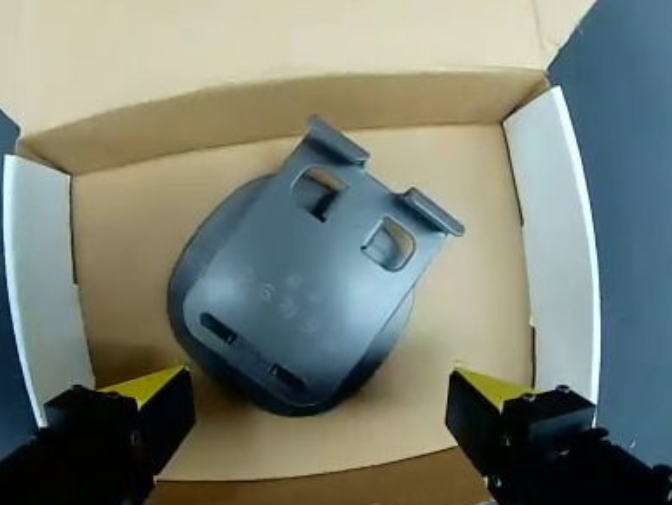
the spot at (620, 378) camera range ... 14.7 centimeters.
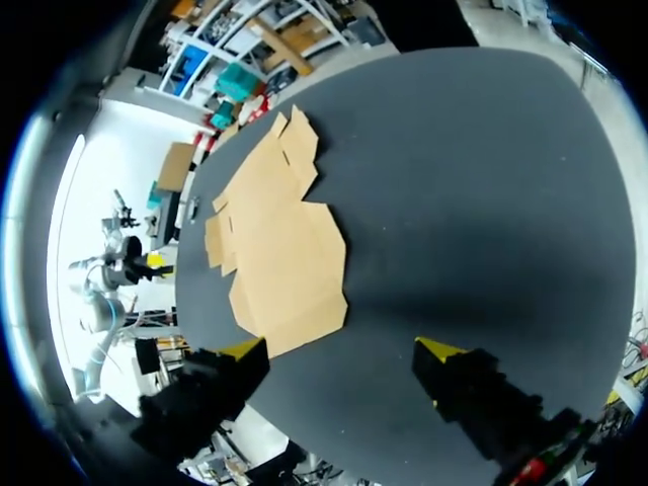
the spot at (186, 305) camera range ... 57.7 centimeters.
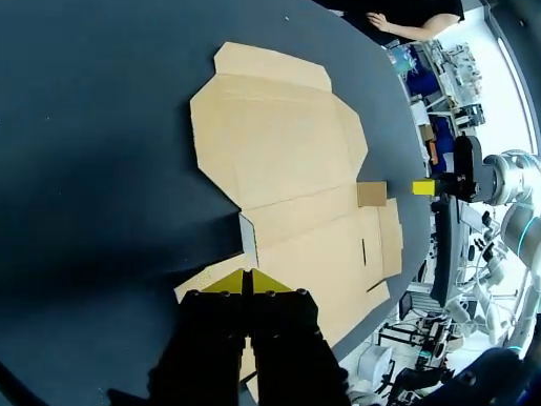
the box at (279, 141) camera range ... 22.5 centimeters.
